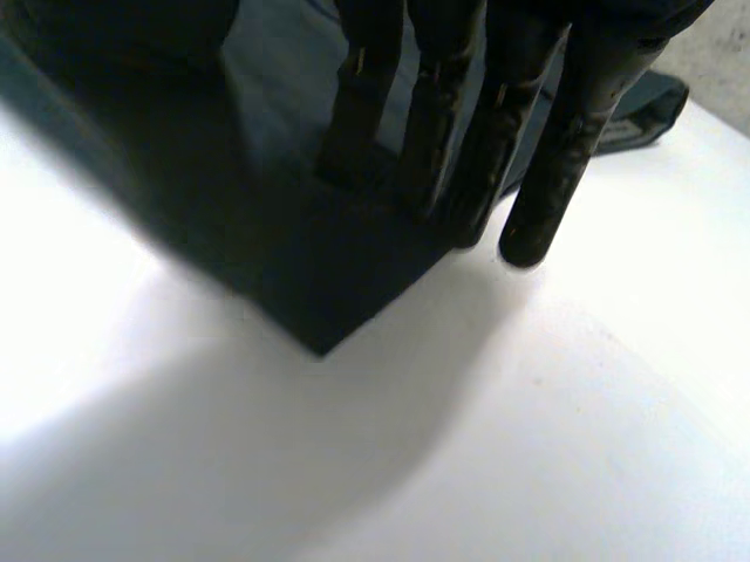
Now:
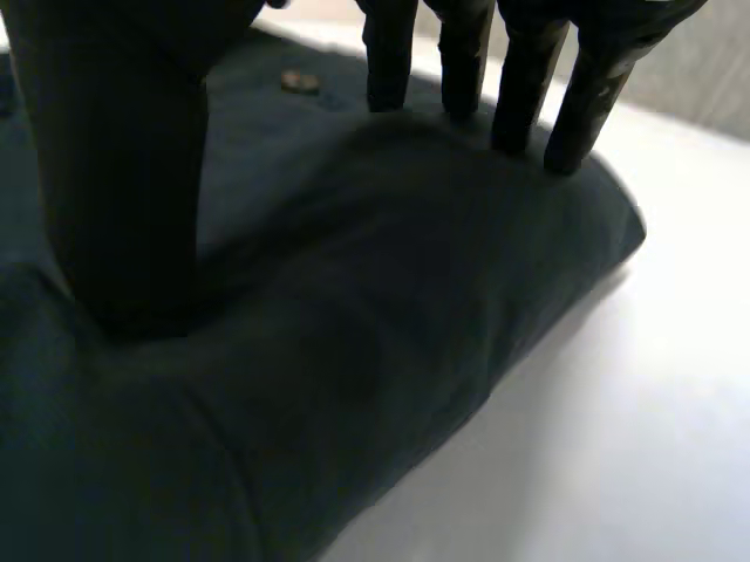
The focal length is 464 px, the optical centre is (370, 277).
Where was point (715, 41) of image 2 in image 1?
out of view
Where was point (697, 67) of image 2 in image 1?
out of view
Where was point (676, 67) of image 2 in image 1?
out of view
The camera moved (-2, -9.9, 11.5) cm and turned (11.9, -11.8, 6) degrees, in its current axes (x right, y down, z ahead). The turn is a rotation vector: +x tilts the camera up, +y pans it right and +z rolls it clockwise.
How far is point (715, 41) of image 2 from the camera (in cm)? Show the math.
In image 1: out of view, so can't triangulate
Estimated depth ≈ 49.7 cm
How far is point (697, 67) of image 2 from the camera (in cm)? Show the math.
In image 1: out of view, so can't triangulate
Estimated depth ≈ 51.5 cm
